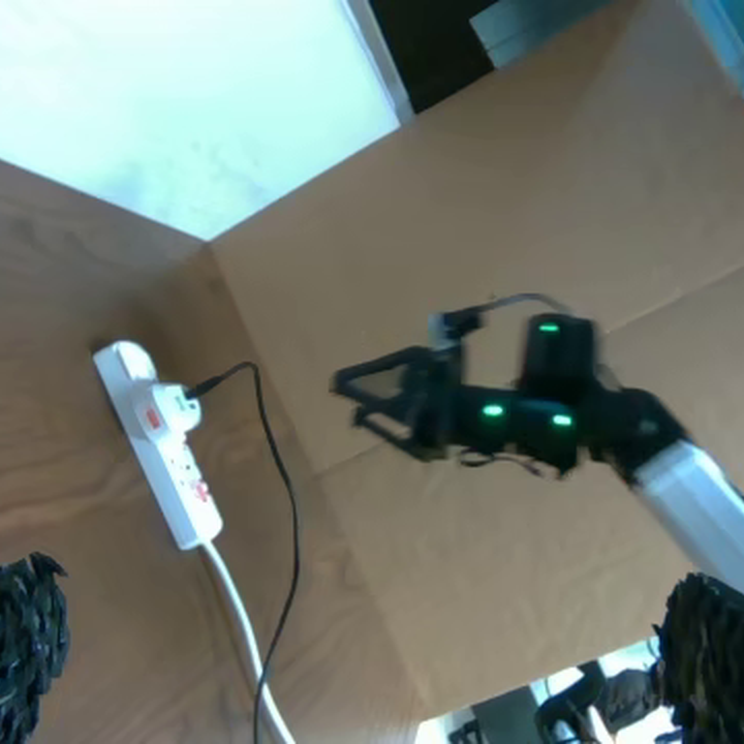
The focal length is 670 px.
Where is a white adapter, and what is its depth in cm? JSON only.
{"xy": [158, 412], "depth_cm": 60.9}
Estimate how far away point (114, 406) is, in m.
0.634
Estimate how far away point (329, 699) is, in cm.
75.9
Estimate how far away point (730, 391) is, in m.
0.892
